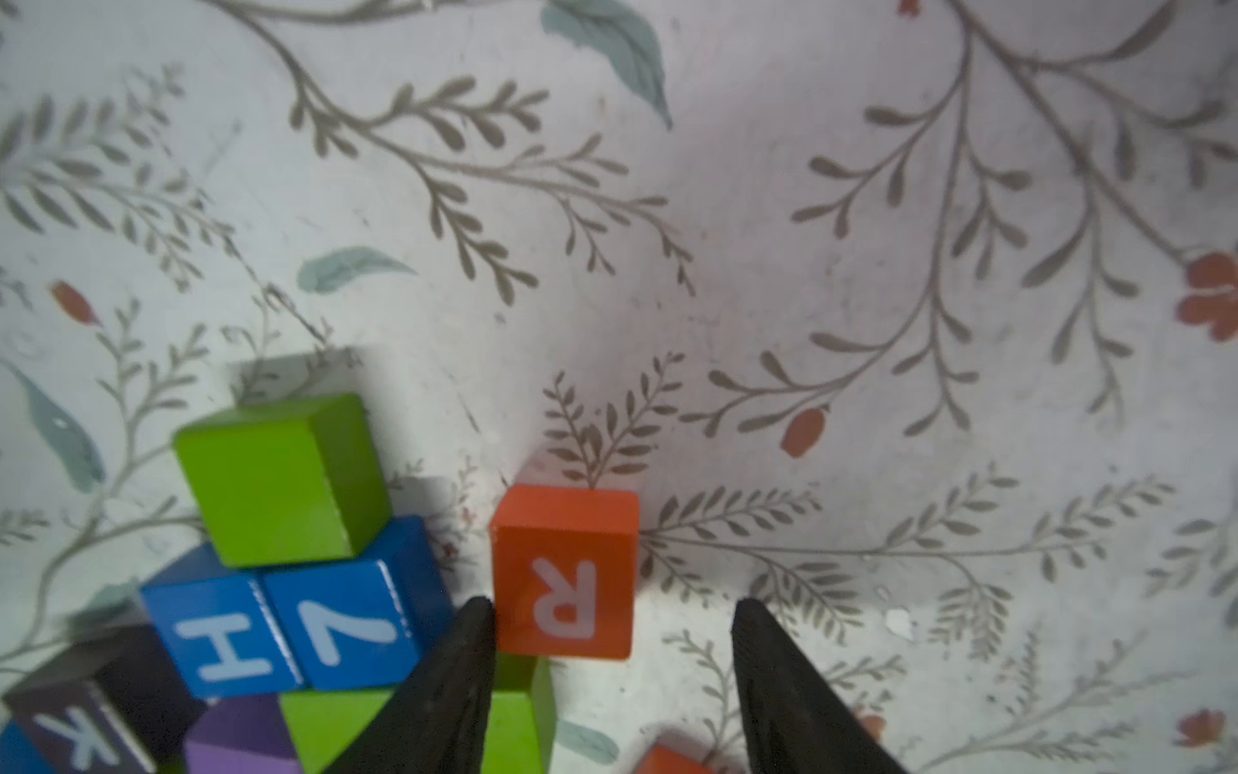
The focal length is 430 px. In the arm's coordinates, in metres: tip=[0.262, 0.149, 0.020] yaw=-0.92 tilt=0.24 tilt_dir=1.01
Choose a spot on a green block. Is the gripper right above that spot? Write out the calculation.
Green block: pixel (281, 463)
Going straight down, the gripper lands at: (616, 629)
Offset right in the image ≈ -0.064 m
Offset up in the image ≈ 0.038 m
Image right, in the arm's axes = (cos(yaw), sin(yaw)) = (cos(-0.92), sin(-0.92)) = (0.606, -0.796)
Image up, in the arm's axes = (-sin(yaw), cos(yaw)) = (0.796, 0.606)
Move = offset right · image right + offset up · image up = -0.064 · (0.606, -0.796) + 0.038 · (0.796, 0.606) = (-0.009, 0.074) m
New position = tip + move = (0.262, 0.149) + (-0.009, 0.074) = (0.253, 0.223) m
Length of the move = √((-0.009)² + 0.074²) = 0.075 m
Lined up (within 0.02 m)? 0.075 ≥ 0.02, so no
